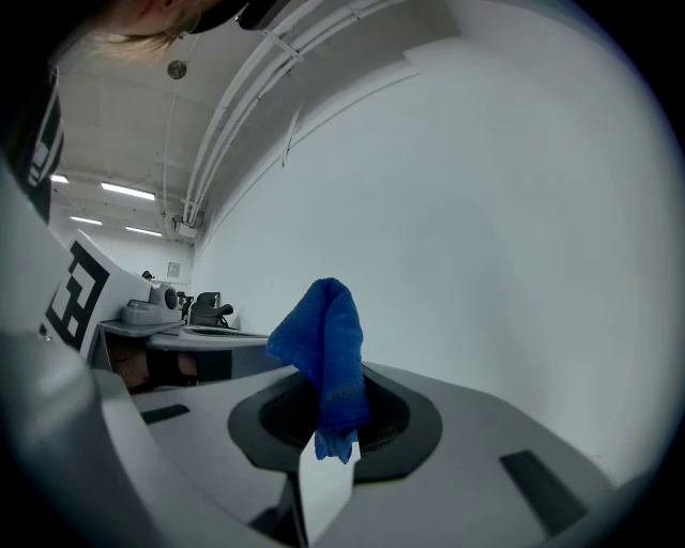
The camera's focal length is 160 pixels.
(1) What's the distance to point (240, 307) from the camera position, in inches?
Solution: Around 38.2 in.
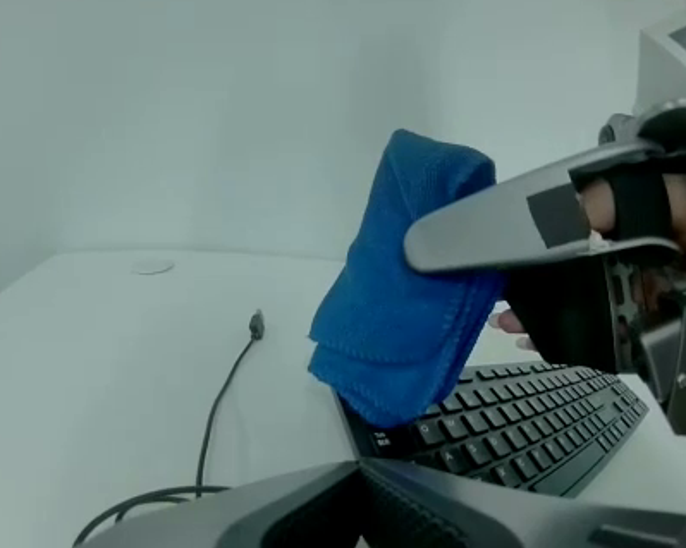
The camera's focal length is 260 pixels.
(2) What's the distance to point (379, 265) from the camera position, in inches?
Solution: Around 4.9 in.
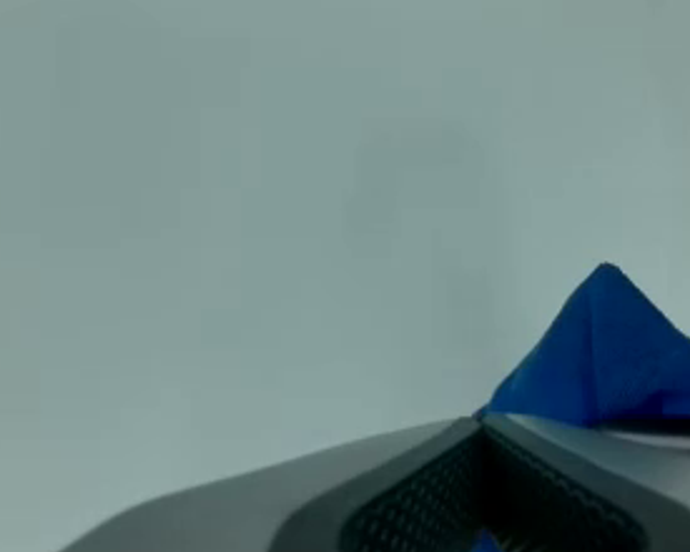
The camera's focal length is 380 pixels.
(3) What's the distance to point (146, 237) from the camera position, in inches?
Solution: Around 14.6 in.
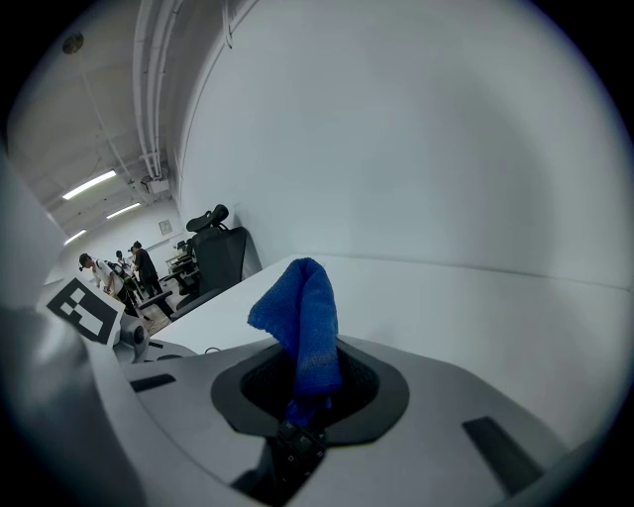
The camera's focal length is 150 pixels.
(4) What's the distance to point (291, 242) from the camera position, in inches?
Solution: Around 24.6 in.
